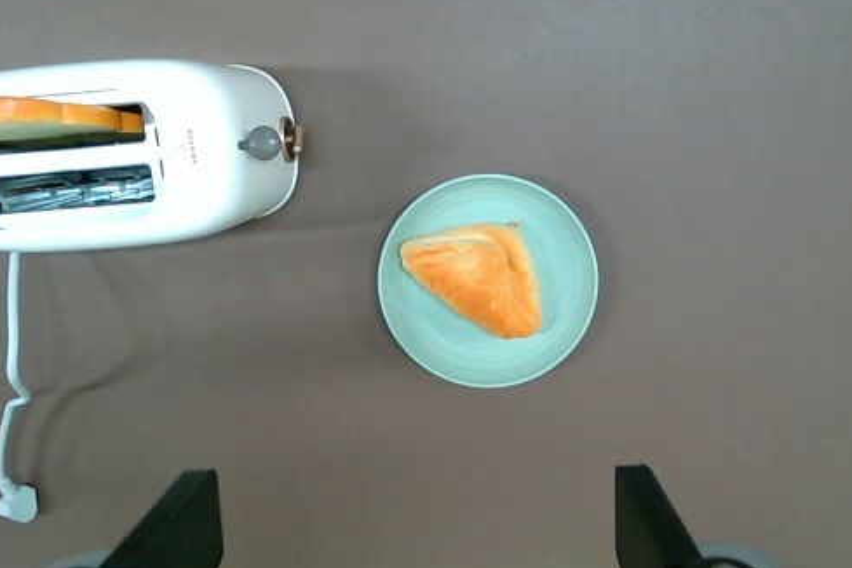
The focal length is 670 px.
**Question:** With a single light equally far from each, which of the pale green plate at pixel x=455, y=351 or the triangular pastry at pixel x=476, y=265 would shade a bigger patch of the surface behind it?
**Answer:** The pale green plate

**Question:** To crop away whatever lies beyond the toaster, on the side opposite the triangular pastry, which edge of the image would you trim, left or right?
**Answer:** Left

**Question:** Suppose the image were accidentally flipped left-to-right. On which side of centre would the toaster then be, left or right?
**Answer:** Right

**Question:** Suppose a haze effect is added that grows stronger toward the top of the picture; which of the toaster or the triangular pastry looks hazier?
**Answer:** The toaster

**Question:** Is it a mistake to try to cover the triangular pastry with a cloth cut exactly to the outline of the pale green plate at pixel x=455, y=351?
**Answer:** No

